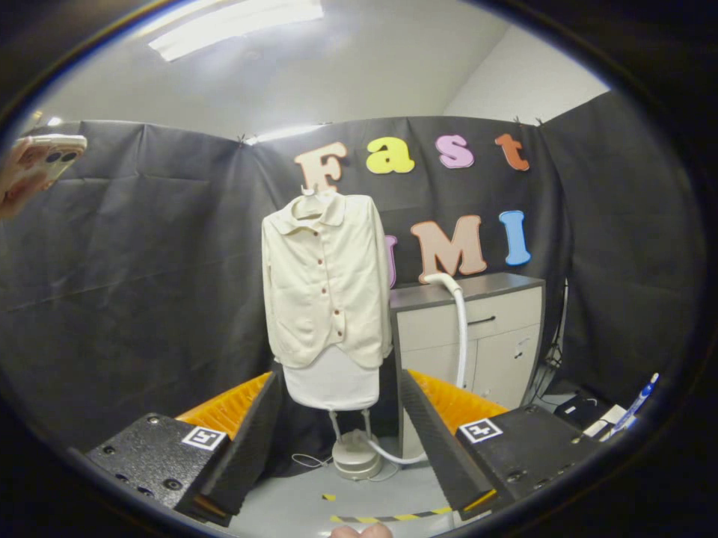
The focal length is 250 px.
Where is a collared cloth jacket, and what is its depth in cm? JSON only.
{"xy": [324, 251], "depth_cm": 76.3}
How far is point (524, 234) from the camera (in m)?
0.979
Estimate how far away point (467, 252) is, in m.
1.046
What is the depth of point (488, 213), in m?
1.000
